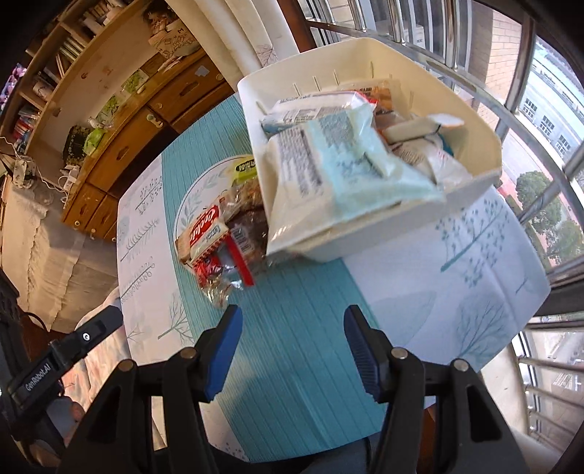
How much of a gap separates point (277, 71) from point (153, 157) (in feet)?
2.766

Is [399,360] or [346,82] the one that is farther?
[346,82]

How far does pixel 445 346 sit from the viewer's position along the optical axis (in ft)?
0.577

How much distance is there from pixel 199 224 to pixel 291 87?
277mm

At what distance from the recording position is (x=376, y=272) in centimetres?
22.3

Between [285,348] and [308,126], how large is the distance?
23.4 cm

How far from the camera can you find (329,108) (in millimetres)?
214

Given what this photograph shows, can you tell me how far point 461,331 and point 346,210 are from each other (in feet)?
0.597

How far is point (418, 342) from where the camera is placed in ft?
0.618

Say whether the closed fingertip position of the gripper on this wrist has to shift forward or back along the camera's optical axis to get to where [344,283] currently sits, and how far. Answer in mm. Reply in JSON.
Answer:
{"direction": "forward", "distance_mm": 102}

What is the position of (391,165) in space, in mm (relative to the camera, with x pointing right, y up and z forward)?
(72, 63, 144)

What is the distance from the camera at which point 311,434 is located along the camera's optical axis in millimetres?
193

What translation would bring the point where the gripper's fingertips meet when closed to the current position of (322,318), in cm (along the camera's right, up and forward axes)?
(3.0, -3.4, 10.0)

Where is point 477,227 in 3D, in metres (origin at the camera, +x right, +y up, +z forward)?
(0.213, 0.027, 0.192)

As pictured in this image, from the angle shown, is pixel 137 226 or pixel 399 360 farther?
pixel 137 226

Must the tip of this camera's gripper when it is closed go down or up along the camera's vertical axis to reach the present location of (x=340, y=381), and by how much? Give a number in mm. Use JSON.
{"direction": "down", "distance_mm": 101}

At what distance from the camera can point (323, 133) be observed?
0.184 metres

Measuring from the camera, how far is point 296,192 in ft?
0.495

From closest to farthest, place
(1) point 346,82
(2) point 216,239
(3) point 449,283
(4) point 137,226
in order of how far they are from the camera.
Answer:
1. (3) point 449,283
2. (2) point 216,239
3. (1) point 346,82
4. (4) point 137,226

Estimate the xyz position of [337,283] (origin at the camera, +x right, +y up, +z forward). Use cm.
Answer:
(4.8, -3.4, 23.4)

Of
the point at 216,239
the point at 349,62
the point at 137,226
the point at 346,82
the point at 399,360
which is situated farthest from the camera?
the point at 137,226

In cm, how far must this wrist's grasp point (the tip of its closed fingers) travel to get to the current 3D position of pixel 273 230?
6.1

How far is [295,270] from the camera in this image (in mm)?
253

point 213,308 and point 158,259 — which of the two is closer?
point 213,308

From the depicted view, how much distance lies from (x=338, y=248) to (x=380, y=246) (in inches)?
2.50

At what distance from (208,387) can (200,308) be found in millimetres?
243

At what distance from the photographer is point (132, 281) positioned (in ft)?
1.192
